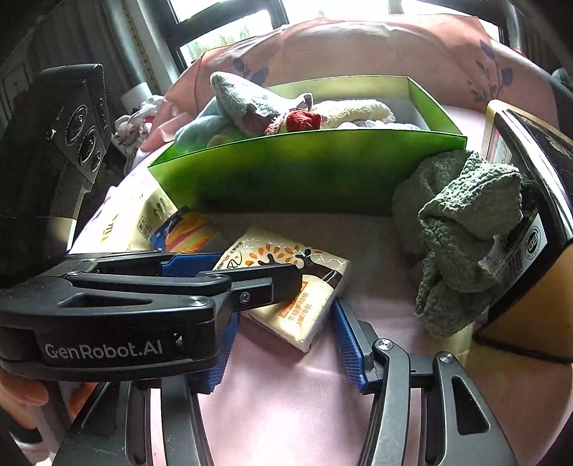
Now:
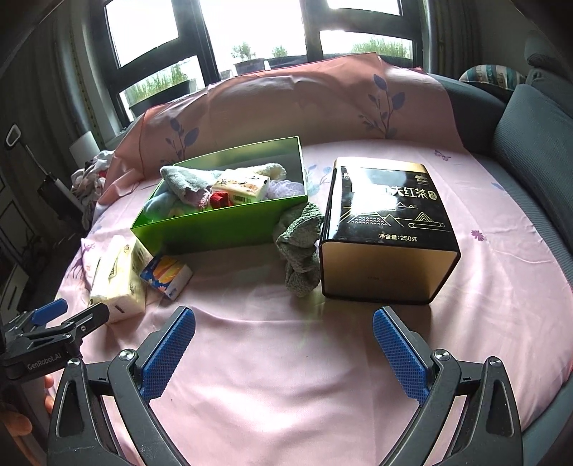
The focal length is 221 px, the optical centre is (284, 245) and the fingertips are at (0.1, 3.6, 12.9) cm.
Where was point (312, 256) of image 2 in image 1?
[482, 262]
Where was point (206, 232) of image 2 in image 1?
[268, 176]
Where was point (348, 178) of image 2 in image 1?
[534, 127]
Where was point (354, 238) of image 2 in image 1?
out of view
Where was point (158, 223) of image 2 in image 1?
[189, 156]
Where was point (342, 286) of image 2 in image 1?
[524, 332]
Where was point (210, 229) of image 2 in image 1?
[277, 171]
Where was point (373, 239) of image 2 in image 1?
out of view
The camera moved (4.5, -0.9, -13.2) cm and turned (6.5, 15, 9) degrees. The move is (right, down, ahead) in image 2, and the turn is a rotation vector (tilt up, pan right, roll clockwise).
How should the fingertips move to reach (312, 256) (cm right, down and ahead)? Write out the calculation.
In image 1: (482, 262)
Lens distortion: too large to triangulate
Estimated depth ≈ 22.5 cm
Right of the camera = (x - centre x) · depth / focal length = (312 - 284) · 22.5 / 221 = 2.9 cm
Down from the camera = (y - centre y) · depth / focal length = (256 - 245) · 22.5 / 221 = 1.1 cm
From the fingertips = (right, down, depth) - fingertips = (2.9, 1.1, 22.5) - (0.1, 3.6, 12.9) = (2.8, -2.5, 9.6) cm
Between the fingers? no
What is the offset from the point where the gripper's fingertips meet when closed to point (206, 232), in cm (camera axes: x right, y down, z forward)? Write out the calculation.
In image 1: (268, 176)
Lens distortion: small
With the camera's turn undone = (268, 176) rotated by (-6.5, -15, -9) degrees = (200, 207)
Parallax in y = 207 - 232 = -25 px
Pixels from centre = 207 - 245 = -38 px
Depth = (focal length · move down - pixels from centre · move ahead) / parallax = (221 · (-0.9) - (-38) · (-13.2)) / (-25) = (-198.9 - 501.6) / (-25) = -700.5 / (-25) = 28.0 cm
Right of the camera ≈ -10.4 cm
Down from the camera ≈ -1.7 cm
From the fingertips = (right, down, depth) - fingertips = (-10.4, -1.7, 28.0) - (0.1, 3.6, 12.9) = (-10.5, -5.3, 15.1) cm
Between the fingers? no
